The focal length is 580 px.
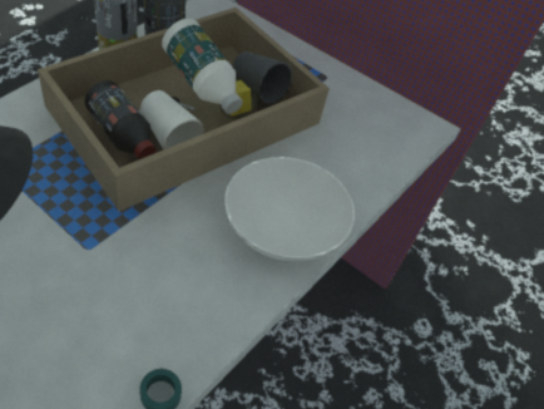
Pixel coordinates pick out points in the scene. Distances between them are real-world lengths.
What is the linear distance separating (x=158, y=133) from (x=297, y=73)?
0.263 m

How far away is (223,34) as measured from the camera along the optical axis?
106.3 centimetres

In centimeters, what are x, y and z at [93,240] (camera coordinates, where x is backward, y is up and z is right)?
(-77.0, -4.9, -24.6)

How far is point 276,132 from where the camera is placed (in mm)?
927

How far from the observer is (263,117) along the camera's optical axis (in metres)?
0.876

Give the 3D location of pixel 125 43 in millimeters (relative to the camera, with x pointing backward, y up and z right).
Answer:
(-939, 268, -242)

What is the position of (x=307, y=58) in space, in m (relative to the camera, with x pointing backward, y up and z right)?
(-1.108, 0.276, 0.065)

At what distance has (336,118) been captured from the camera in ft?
3.308

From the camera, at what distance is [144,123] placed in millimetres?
851

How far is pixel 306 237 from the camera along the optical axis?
0.826 m

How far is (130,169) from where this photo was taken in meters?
0.763

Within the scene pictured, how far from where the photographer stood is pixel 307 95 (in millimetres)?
916

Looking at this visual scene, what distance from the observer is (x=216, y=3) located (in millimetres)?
1189
